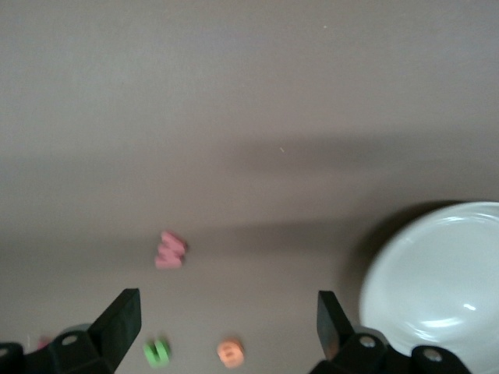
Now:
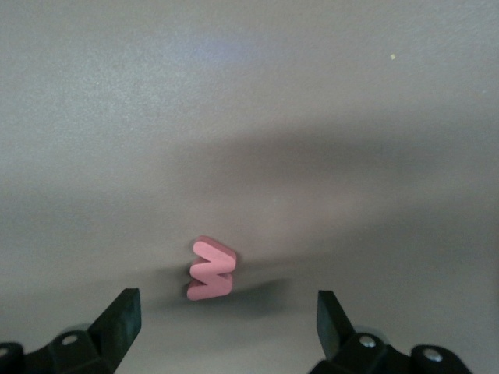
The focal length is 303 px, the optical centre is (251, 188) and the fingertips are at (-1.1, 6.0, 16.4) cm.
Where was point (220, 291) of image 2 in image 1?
[174, 266]
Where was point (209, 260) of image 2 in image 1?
[169, 246]
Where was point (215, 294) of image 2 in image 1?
[172, 267]
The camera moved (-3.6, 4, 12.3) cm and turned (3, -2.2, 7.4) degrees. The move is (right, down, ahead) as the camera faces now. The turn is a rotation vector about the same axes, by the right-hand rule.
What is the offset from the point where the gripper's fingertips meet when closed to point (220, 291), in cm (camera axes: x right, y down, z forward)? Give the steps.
Same point in image 1: (174, 266)
Lens distortion: small, but the point shifts too little to triangulate reliably
Depth by eye: about 17.0 cm
Right of the camera = (x - centre x) * depth / focal length = (220 - 251) * 17.0 / 303 = -1.7 cm
Down from the camera = (y - centre y) * depth / focal length = (291 - 188) * 17.0 / 303 = 5.8 cm
From the fingertips = (right, down, depth) - fingertips = (-1.7, 5.8, 17.0) - (-1.1, 6.0, 16.4) = (-0.6, -0.2, 0.6) cm
Is that point where the fingertips would close? maybe
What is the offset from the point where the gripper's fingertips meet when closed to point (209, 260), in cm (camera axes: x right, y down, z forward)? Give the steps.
Same point in image 1: (169, 246)
Lens distortion: small
With the camera's turn undone = (169, 246) rotated by (-3, 2.2, -7.4) degrees = (190, 271)
Shift in x = 190 - 209 = -19 px
Pixels from centre = 190 - 251 = -61 px
Depth = (focal length * move right - pixels from centre * move ahead) / shift = (303 * (-3.6) - (-61) * 12.3) / (-19) = (-1090.8 - (-750.3)) / (-19) = -340.5 / (-19) = 17.9 cm
Right of the camera = (x - centre x) * depth / focal length = (209 - 251) * 17.9 / 303 = -2.5 cm
Down from the camera = (y - centre y) * depth / focal length = (260 - 188) * 17.9 / 303 = 4.3 cm
From the fingertips = (right, down, depth) - fingertips = (-2.5, 4.3, 17.9) - (-1.1, 6.0, 16.4) = (-1.4, -1.7, 1.5) cm
Is that point where the fingertips would close? no
